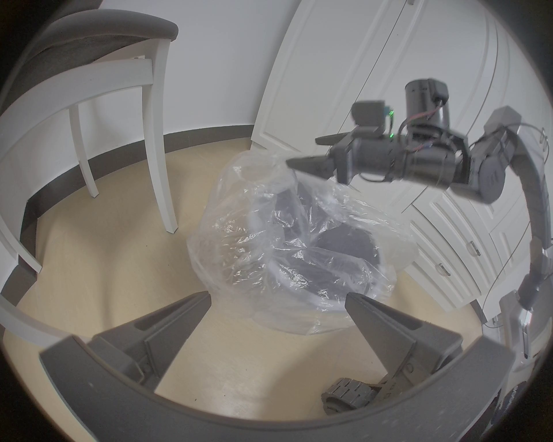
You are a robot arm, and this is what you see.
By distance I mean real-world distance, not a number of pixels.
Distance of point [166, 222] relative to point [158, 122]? Approximately 9.7 in.
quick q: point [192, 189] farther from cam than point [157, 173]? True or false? True.
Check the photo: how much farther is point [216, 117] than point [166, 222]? Approximately 13.4 in.
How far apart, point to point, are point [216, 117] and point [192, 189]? Approximately 19.0 in.
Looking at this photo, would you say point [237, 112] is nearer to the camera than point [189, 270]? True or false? False.
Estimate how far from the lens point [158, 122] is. Approximately 6.7 in.
